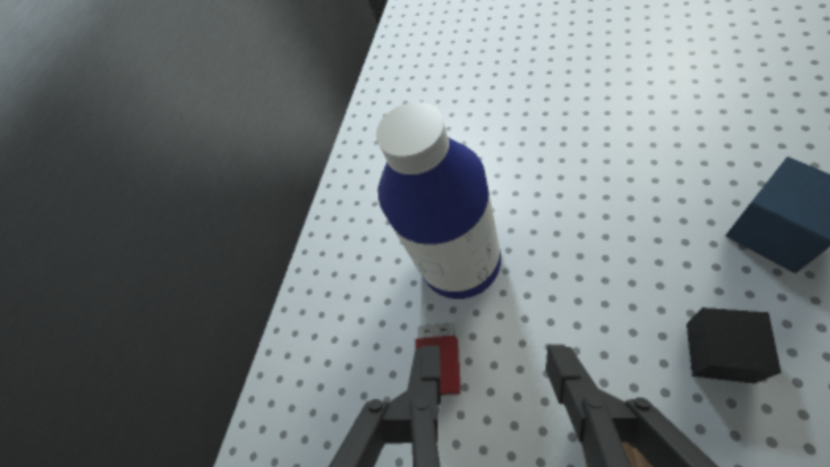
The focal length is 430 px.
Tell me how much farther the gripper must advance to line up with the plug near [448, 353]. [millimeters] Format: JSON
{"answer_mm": 72}

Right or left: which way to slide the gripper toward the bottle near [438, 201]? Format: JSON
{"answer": "left"}

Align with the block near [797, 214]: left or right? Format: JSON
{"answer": "right"}

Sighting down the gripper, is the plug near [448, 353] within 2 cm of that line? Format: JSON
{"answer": false}

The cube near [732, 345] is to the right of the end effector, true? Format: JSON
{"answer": true}

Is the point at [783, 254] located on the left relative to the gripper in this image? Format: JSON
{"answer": false}

